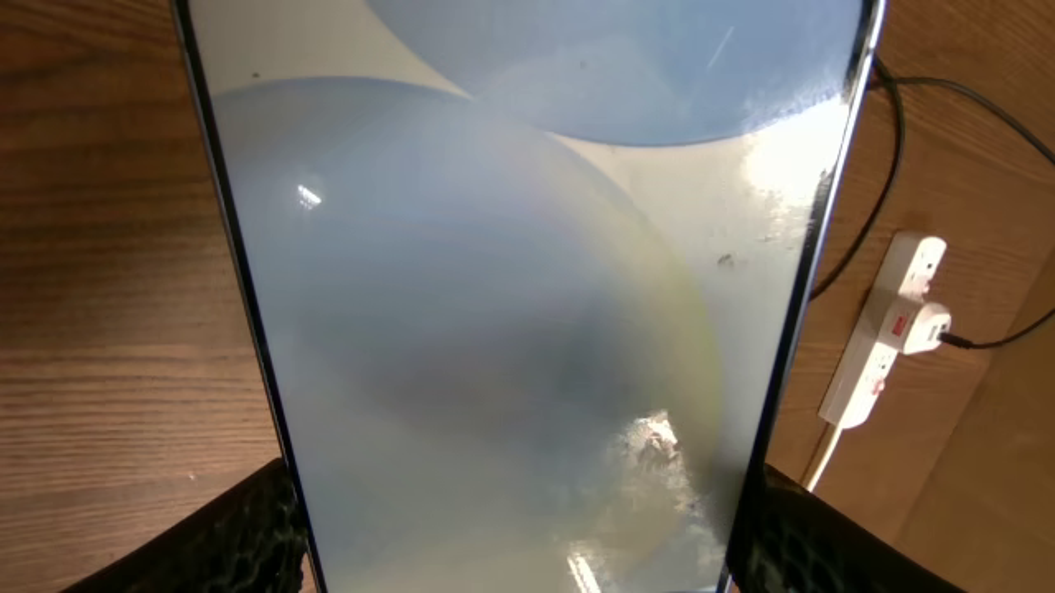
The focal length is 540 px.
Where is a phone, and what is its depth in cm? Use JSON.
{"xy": [529, 175], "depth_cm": 6.6}
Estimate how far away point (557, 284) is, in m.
0.07
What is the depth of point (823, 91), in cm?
6.1
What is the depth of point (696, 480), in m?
0.08
